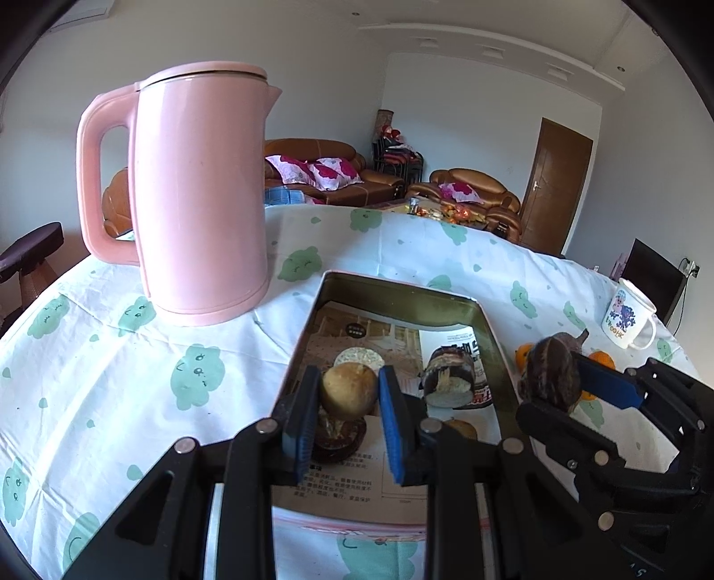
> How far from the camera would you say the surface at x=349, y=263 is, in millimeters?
337
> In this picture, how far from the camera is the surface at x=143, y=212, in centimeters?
16.9
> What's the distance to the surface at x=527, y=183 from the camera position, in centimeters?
313.8
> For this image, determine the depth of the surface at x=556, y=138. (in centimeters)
256.3
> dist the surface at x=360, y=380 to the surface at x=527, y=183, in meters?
4.432
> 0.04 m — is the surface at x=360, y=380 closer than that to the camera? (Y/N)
N
